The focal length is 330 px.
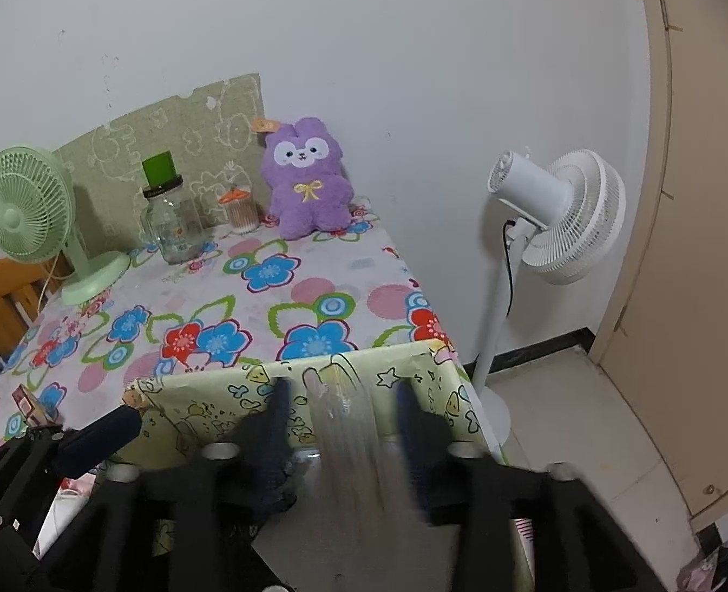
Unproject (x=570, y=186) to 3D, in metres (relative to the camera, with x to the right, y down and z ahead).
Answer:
(0.400, -0.210, 0.527)

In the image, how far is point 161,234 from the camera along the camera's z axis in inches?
18.34

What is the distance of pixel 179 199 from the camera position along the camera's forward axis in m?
0.46

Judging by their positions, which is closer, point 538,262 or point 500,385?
point 538,262

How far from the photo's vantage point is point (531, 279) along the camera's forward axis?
0.92m

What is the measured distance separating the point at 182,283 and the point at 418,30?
24.35 inches

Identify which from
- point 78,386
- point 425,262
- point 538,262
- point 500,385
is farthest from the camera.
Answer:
point 500,385

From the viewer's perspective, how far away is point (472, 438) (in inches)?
5.25

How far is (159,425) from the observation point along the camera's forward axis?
174 millimetres

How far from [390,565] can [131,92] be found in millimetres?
756

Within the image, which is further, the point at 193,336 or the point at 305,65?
the point at 305,65

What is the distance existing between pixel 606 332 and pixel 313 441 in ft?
4.12

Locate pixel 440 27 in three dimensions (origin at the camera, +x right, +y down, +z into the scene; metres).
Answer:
(0.158, -0.519, 0.479)

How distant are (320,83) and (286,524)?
0.64 metres

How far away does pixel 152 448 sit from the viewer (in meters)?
0.16

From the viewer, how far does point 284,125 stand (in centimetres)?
53.0

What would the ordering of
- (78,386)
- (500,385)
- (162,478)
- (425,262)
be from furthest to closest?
1. (500,385)
2. (425,262)
3. (78,386)
4. (162,478)

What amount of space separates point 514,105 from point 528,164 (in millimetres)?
199

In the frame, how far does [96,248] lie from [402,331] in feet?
2.29

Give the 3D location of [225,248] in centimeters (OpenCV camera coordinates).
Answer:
(-23.1, -8.1, 52.4)

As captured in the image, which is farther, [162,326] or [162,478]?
[162,326]

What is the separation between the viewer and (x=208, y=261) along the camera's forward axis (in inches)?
19.54

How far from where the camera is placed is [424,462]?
0.07 metres
